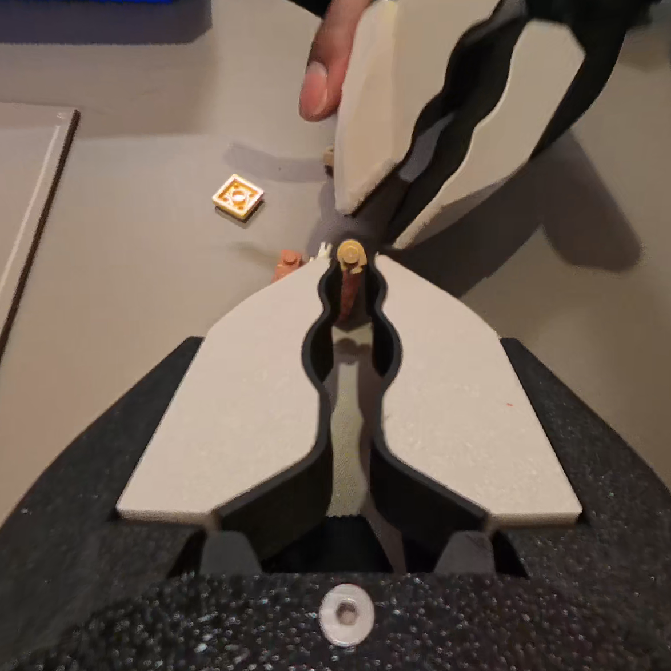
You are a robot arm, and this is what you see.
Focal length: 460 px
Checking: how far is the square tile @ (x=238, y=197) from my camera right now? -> 19.9 centimetres
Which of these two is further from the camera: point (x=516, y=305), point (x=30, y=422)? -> point (x=516, y=305)
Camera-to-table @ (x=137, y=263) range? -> 18.8 centimetres
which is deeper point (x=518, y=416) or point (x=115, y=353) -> point (x=115, y=353)
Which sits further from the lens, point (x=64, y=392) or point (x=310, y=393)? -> point (x=64, y=392)
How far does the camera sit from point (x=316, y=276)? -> 11.4 centimetres
